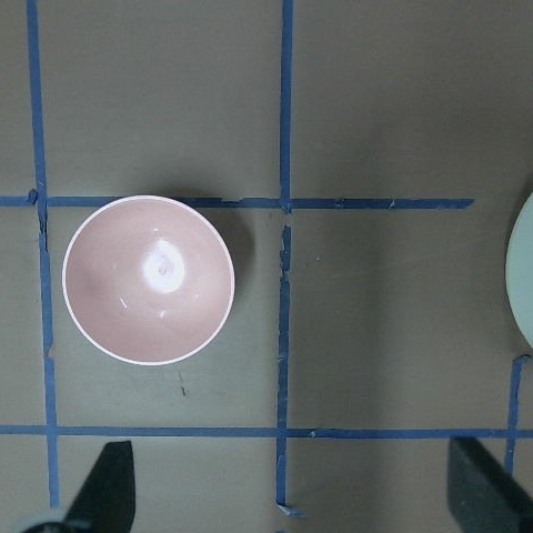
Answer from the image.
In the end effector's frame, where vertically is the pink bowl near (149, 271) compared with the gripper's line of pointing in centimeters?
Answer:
up 1.7 cm
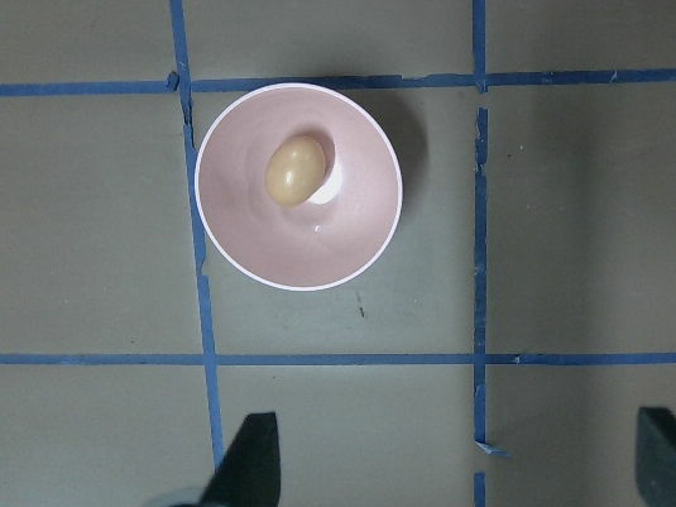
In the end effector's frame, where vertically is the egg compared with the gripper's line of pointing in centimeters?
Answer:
up 6.2 cm
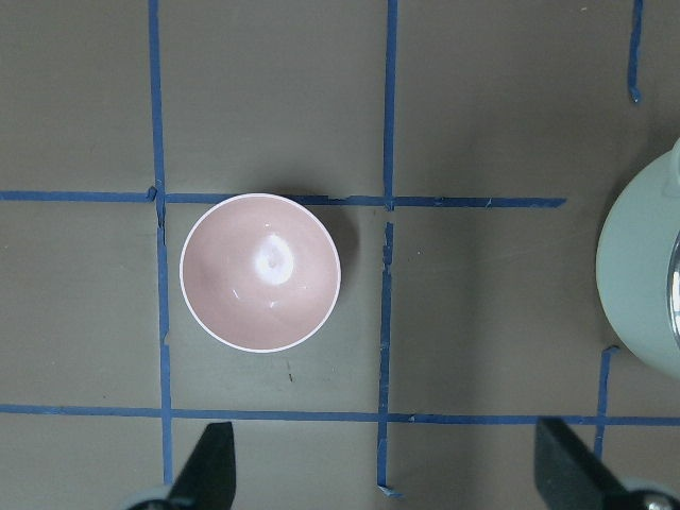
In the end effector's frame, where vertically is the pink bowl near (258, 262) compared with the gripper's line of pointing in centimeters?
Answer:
up 1.3 cm
